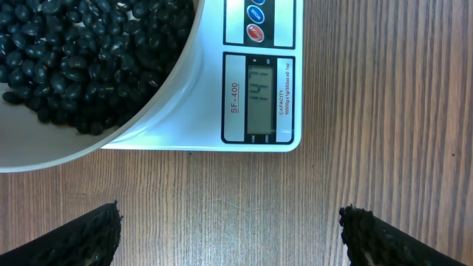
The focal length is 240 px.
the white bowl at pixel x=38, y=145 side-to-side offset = Left: 10.6 cm.
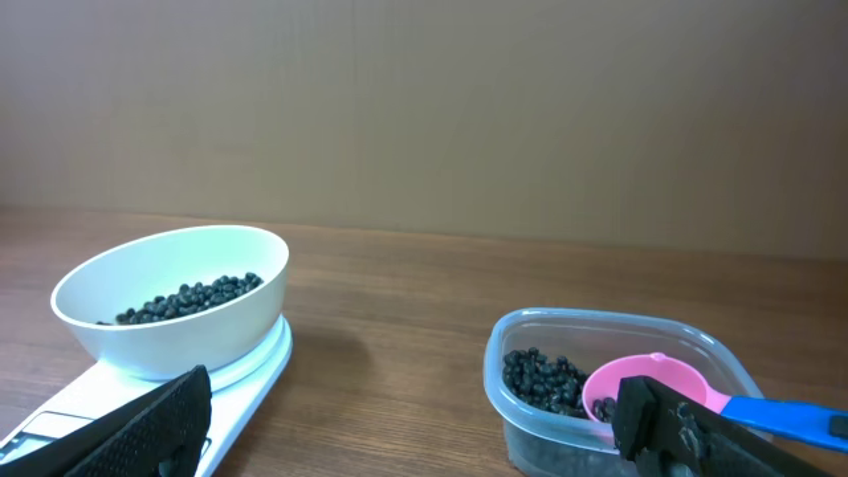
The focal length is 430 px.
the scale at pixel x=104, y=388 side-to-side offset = Left: 24.2 cm.
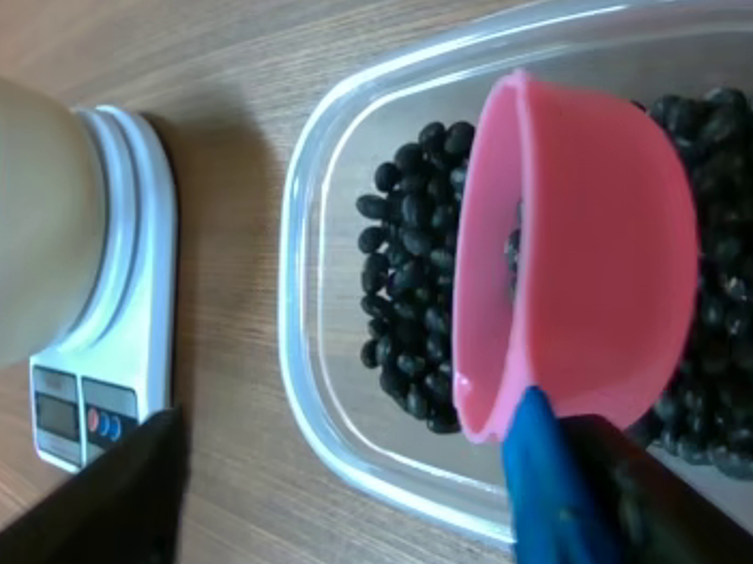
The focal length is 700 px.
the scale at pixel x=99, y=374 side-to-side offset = Left: 15.9 cm.
